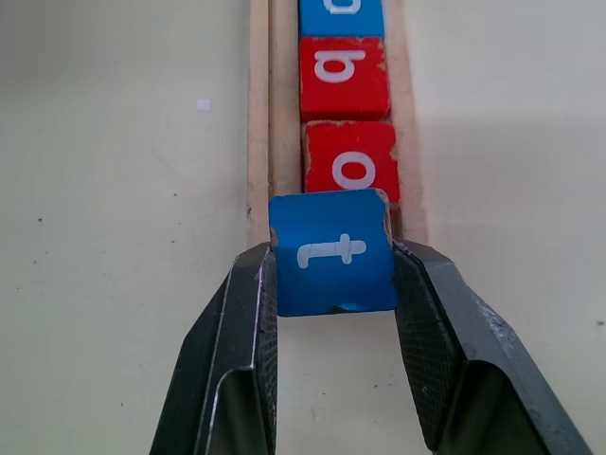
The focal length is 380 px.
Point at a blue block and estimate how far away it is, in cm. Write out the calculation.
Pixel: (331, 242)
Edge pixels: (327, 193), (336, 310)
Size in the image = √((336 − 327)² + (310 − 193)²) = 117 px
True size ≈ 3.1 cm
Depth = focal length × true size ÷ size in the image = 380 × 3.1 ÷ 117 = 10.1 cm
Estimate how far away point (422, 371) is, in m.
0.073
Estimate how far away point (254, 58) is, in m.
0.137
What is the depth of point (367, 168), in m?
0.122
